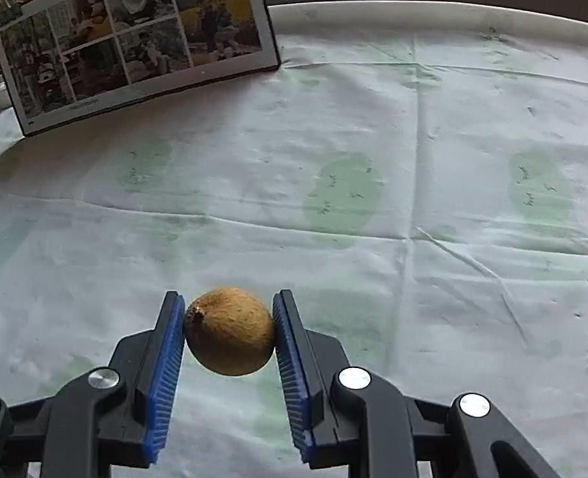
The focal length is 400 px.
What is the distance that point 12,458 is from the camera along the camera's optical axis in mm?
59

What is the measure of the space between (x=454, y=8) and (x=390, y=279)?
32.1 centimetres

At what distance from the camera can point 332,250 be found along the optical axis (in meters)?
0.209

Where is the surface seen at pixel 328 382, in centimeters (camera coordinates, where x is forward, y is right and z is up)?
(8.5, 0.8, -3.2)

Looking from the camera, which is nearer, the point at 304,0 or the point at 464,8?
the point at 464,8

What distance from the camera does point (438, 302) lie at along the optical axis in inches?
7.02

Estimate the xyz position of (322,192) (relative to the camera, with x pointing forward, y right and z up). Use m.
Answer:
(0.237, 0.017, 0.027)

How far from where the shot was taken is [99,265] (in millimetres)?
224

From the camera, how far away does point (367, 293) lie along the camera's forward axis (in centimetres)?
18.9

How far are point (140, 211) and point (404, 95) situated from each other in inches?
8.35

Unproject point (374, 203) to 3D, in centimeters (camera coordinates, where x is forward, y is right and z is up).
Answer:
(22.4, 4.6, 2.0)

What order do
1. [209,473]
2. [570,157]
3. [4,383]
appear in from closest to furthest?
[209,473] → [4,383] → [570,157]

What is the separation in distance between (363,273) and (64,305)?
17.0 cm

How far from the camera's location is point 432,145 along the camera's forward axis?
24.7 centimetres

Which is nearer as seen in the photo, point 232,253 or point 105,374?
point 105,374

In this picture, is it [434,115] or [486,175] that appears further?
[434,115]

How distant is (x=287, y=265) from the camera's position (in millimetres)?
207

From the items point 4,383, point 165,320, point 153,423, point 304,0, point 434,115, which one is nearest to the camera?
point 153,423

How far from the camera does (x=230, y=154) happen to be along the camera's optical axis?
274mm

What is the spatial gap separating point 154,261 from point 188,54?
0.724 ft

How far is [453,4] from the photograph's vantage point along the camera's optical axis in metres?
0.344

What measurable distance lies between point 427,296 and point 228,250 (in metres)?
0.108

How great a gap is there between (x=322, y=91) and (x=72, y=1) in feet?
0.856
